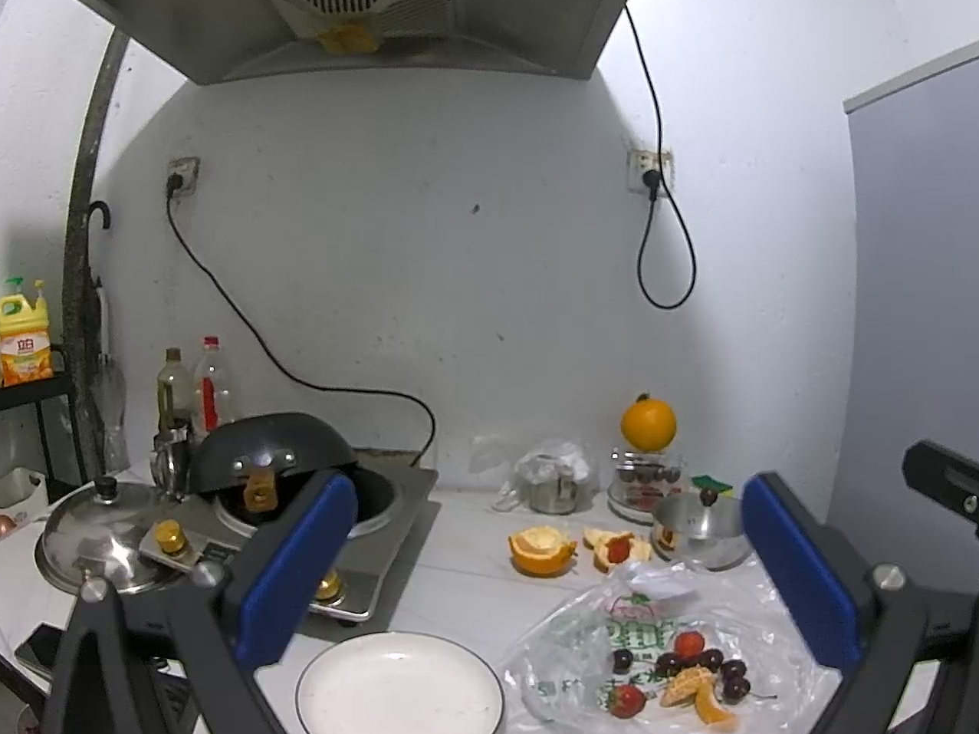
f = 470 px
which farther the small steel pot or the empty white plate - The small steel pot.
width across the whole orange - 9.5 cm.
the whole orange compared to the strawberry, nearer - The strawberry.
